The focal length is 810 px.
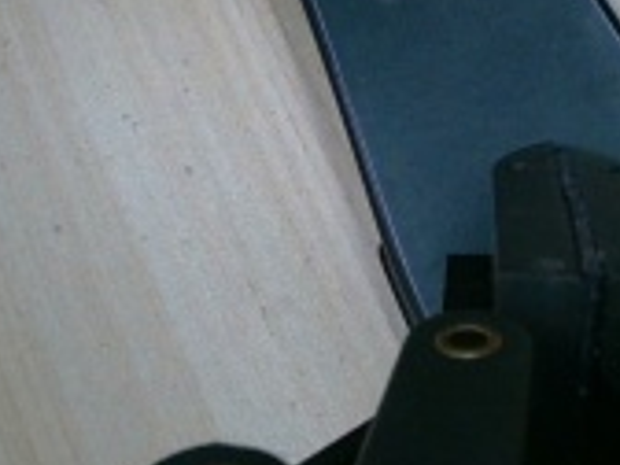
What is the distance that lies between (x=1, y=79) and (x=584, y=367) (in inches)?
4.68

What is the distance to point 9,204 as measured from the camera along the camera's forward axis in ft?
0.492

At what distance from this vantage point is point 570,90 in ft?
0.362

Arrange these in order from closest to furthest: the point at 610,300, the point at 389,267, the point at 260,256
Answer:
the point at 610,300
the point at 389,267
the point at 260,256

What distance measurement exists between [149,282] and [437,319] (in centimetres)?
7.6

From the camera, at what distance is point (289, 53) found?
0.456 ft

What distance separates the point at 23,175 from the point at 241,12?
4.6 cm

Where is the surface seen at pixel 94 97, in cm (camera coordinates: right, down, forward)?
(-3.6, -2.4, 14.8)

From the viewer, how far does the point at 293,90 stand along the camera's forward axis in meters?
0.138

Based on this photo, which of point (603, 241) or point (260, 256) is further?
point (260, 256)

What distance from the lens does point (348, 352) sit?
13.1 cm

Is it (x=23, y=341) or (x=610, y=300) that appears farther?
(x=23, y=341)

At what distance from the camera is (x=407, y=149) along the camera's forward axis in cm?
11.7

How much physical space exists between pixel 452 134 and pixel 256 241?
40mm

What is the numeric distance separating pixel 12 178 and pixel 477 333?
10.4 cm

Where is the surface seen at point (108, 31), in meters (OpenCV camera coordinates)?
(-0.034, -0.036, 0.149)

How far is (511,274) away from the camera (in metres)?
0.073

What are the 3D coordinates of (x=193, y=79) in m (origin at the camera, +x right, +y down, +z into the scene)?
(-0.019, -0.026, 0.143)

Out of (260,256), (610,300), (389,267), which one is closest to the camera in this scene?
(610,300)

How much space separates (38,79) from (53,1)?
0.014m

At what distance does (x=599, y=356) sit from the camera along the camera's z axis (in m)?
0.073

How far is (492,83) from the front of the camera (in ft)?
0.372

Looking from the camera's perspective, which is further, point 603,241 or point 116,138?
point 116,138
